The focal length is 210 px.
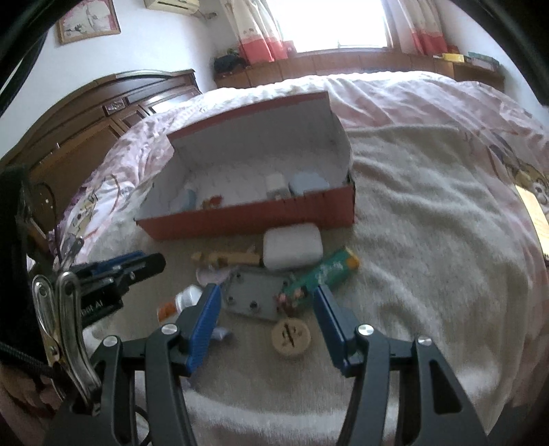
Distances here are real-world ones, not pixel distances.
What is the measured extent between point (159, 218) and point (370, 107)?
429 millimetres

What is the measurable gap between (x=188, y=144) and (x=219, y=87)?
7.793 feet

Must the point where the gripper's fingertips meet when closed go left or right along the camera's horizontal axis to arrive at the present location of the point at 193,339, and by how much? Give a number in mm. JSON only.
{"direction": "left", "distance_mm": 29}

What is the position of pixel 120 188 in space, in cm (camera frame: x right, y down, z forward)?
(-43.1, -13.8, 50.8)

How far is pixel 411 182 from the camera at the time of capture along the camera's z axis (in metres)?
0.21

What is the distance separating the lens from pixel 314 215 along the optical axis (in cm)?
19.4

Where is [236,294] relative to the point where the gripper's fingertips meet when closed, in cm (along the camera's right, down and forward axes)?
(-2.8, 1.9, 5.8)

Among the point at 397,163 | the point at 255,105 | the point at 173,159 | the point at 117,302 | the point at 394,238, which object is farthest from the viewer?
the point at 173,159

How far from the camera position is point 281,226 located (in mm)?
214

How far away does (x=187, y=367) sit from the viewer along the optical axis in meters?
0.06

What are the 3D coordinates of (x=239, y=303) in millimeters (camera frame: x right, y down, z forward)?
(-23, 62, 182)

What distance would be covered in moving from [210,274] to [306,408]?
158mm

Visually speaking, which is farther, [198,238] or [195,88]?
[195,88]

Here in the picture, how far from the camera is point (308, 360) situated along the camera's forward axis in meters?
0.14

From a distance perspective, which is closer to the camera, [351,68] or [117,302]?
[117,302]

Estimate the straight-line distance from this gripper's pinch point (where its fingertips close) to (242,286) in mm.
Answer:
67

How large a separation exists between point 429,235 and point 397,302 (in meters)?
0.08

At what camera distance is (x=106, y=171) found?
0.54m

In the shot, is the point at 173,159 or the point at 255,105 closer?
the point at 255,105

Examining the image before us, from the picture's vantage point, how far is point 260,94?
53.9cm

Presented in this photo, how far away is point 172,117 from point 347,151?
864 mm

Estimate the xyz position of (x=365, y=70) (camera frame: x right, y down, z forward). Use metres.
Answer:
(1.073, -1.751, 1.539)

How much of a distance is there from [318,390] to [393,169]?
0.849 feet

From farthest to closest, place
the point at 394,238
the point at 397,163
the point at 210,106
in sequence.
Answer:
1. the point at 210,106
2. the point at 397,163
3. the point at 394,238

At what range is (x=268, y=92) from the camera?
528 millimetres

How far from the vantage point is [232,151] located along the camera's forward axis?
334mm

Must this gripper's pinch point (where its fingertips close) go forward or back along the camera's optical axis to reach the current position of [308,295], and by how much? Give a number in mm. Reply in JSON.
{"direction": "forward", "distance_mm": 31}
